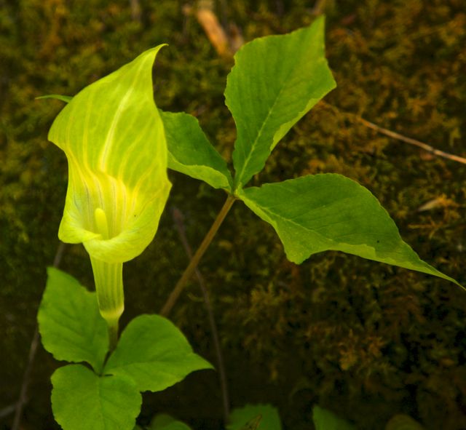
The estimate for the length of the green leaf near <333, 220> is 81 millimetres.
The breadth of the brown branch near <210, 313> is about 3 millimetres.
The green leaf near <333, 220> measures 35 millimetres across.
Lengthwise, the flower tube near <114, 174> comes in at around 89 millimetres.
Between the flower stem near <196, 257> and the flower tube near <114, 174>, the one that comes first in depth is the flower tube.
